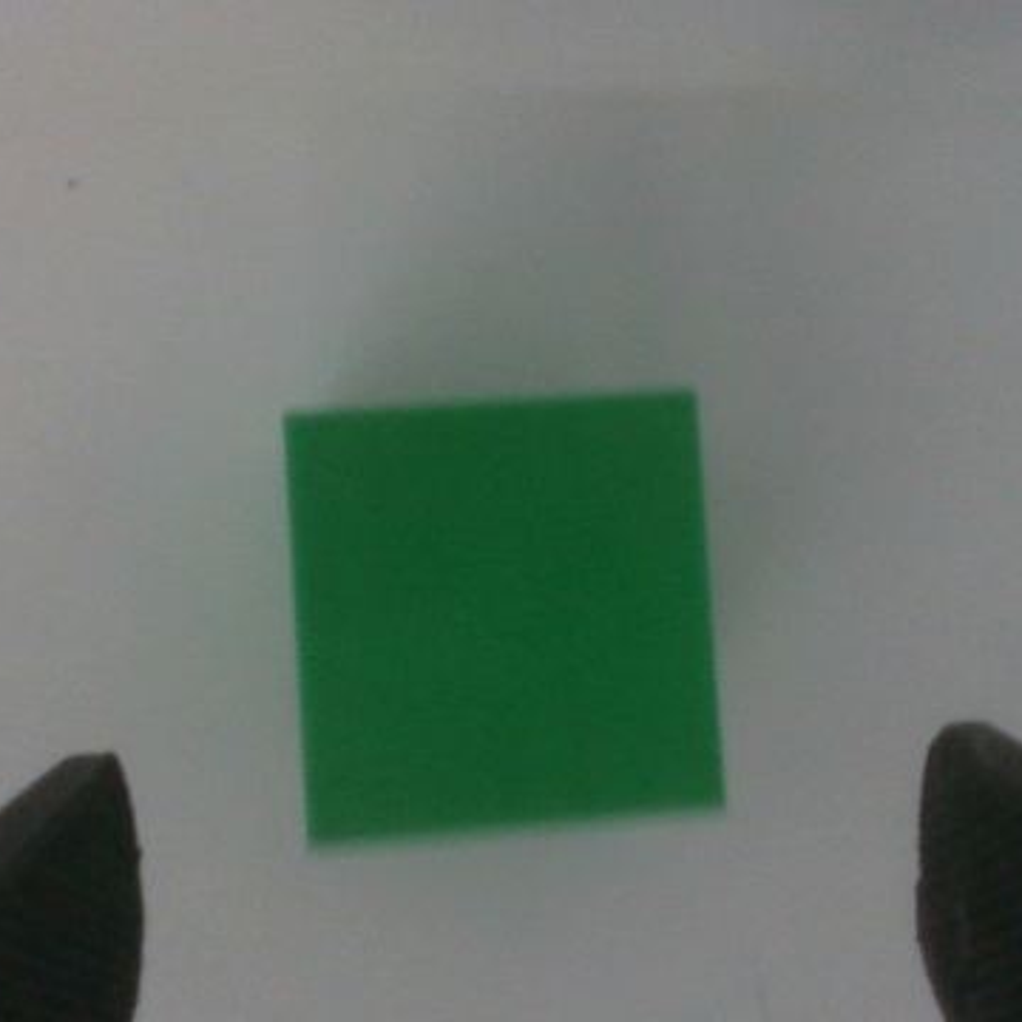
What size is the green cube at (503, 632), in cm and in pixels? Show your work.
Actual span ≈ 5.3 cm
Edges: (489, 400), (516, 828)
Span in pixels = sqrt((516 - 489)^2 + (828 - 400)^2) = 429 px
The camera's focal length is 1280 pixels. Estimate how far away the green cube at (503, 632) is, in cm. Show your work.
Distance = focal length * actual span / span in pixels = 1280 * 5.3 / 429 = 15.8 cm
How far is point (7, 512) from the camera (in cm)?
19.4
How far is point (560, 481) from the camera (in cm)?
16.0
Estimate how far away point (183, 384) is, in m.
0.197
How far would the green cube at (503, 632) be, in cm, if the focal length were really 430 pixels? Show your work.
Distance = focal length * actual span / span in pixels = 430 * 5.3 / 429 = 5.3 cm
